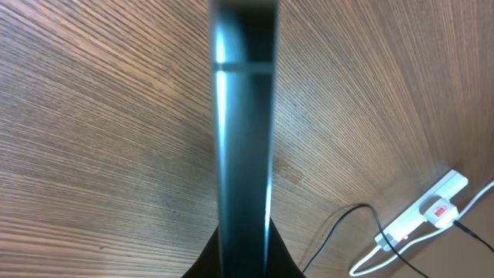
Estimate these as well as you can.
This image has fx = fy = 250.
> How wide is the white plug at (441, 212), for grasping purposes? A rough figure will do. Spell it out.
Five centimetres
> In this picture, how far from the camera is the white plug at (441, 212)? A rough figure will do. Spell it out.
Forty-five centimetres
